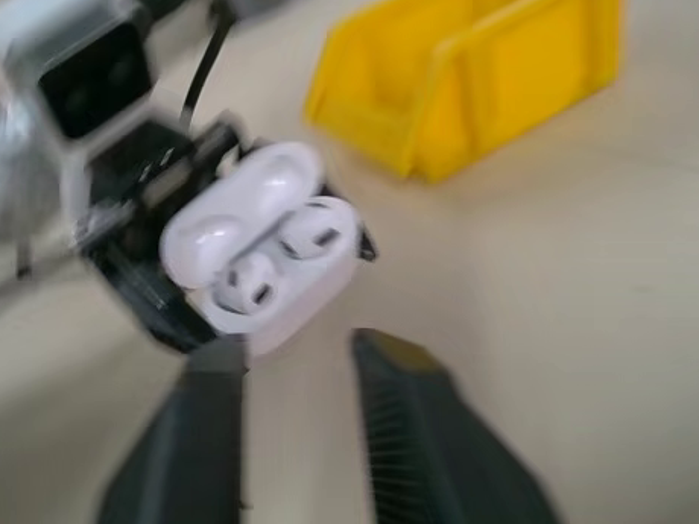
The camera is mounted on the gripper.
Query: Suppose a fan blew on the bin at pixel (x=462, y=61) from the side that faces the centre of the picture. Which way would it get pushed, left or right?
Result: Right.
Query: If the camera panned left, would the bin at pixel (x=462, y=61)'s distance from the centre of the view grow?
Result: Yes.
